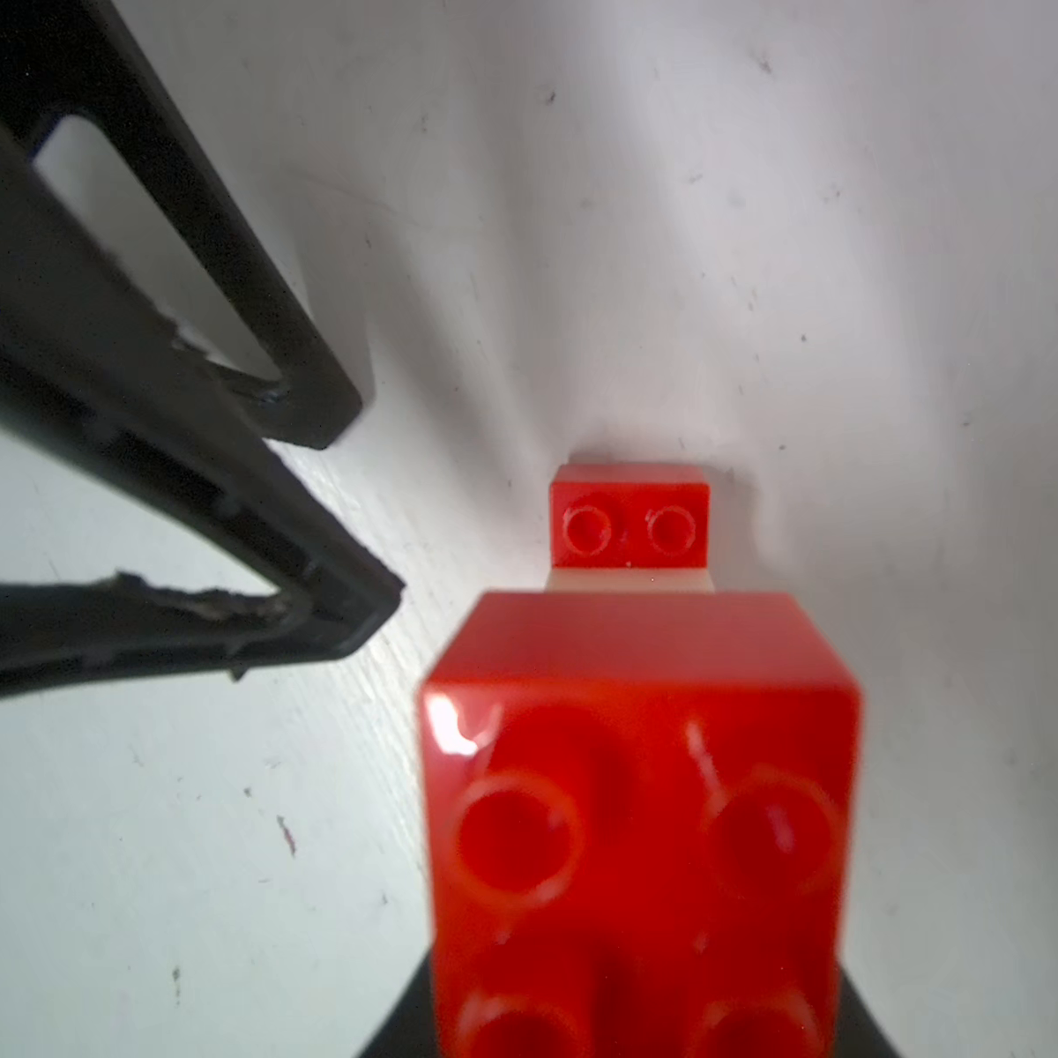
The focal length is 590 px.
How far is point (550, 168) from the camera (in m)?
0.125
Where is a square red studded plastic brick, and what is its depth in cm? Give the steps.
Position in the image: (627, 512)
Opposite edges: (550, 516), (707, 516)
Size in the image = 707 − 550 = 157 px
Actual size ≈ 3.1 cm
Distance = focal length × actual size ÷ size in the image = 590 × 3.1 ÷ 157 = 11.6 cm
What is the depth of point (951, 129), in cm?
12.8
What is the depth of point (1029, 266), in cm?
13.3
